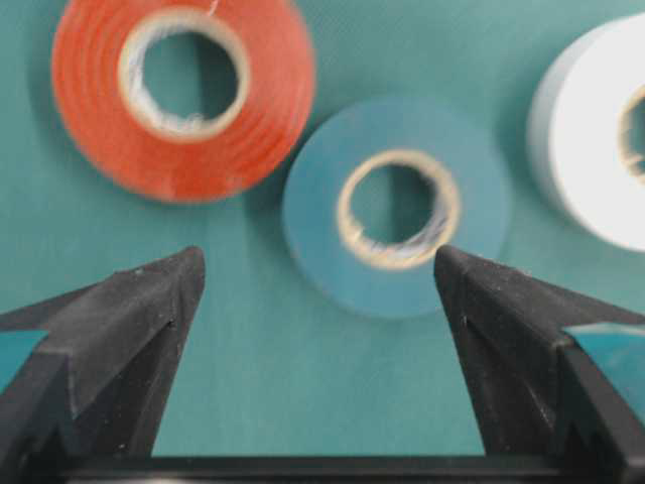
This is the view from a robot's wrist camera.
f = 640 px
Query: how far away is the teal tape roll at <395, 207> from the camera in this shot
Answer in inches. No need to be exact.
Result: 9 inches.
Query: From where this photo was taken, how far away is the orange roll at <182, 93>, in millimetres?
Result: 204 millimetres.
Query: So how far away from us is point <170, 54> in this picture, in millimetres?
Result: 201 millimetres.
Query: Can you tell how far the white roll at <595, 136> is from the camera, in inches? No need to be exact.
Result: 8 inches.
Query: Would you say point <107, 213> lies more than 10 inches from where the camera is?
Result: No.
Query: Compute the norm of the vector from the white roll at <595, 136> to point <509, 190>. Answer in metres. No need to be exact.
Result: 0.03 metres.
